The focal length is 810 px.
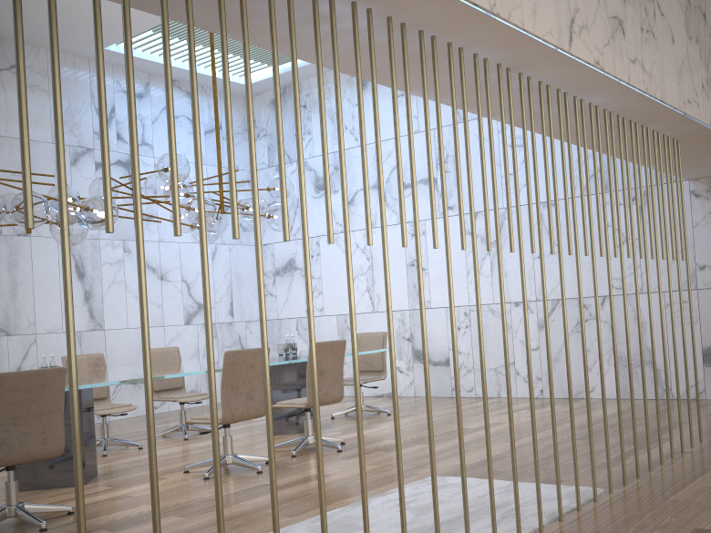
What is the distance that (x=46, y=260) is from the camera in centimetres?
1057

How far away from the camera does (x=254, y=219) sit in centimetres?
275

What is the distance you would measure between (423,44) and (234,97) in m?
10.2

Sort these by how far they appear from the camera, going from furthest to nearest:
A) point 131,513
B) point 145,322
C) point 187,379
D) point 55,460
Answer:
point 187,379 → point 55,460 → point 131,513 → point 145,322

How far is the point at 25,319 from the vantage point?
10253 millimetres

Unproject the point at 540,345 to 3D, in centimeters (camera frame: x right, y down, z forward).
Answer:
(238, 102, 1028)

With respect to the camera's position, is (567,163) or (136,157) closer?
(136,157)

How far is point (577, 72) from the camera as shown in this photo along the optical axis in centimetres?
465

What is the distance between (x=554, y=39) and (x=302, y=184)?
1.90m

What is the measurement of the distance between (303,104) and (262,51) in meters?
1.35

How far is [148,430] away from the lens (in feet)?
7.67

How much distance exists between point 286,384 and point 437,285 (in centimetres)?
345

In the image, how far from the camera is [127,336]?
1139 centimetres

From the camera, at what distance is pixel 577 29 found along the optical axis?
14.4 feet

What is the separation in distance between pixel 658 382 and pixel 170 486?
233 inches

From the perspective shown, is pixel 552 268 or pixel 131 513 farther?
pixel 552 268

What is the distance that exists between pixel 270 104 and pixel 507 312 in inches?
215

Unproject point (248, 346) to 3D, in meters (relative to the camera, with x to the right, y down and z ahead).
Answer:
(-1.74, 1.31, 13.16)

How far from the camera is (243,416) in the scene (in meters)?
6.47

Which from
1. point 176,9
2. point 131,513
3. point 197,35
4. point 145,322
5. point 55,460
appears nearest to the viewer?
point 145,322

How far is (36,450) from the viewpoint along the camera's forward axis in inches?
200

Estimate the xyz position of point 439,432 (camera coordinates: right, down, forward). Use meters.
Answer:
(0.83, 1.64, 7.93)

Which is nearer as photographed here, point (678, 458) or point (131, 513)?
point (131, 513)
